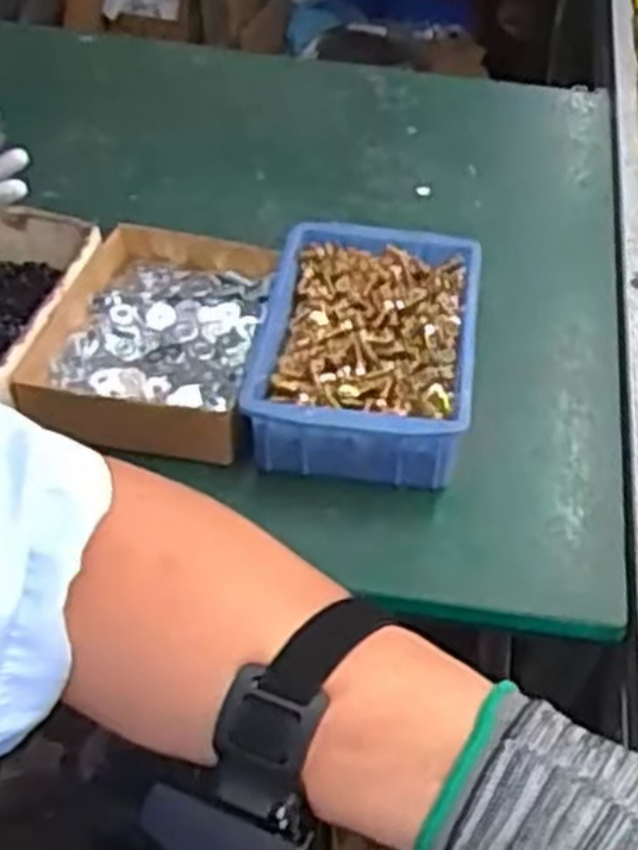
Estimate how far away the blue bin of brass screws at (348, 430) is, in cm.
67.6
